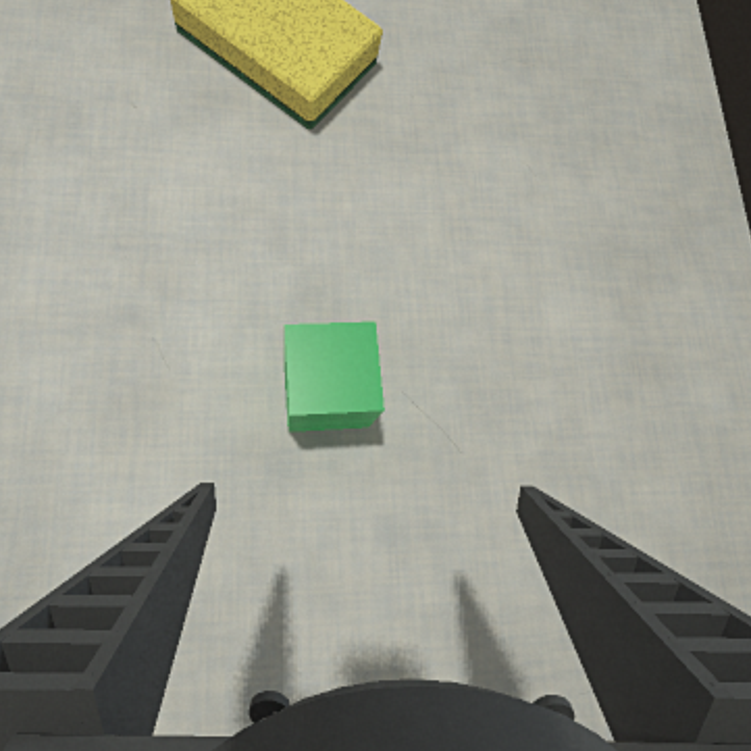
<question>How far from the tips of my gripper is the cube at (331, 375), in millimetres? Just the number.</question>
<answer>112</answer>
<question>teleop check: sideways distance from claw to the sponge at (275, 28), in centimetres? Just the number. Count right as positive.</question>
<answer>-4.4</answer>
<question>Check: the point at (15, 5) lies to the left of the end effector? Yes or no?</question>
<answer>yes</answer>
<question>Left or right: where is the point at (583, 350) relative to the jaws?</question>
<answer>right</answer>
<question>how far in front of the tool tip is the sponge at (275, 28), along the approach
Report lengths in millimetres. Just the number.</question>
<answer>253</answer>
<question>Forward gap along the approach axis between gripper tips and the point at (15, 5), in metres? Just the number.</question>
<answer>0.277</answer>
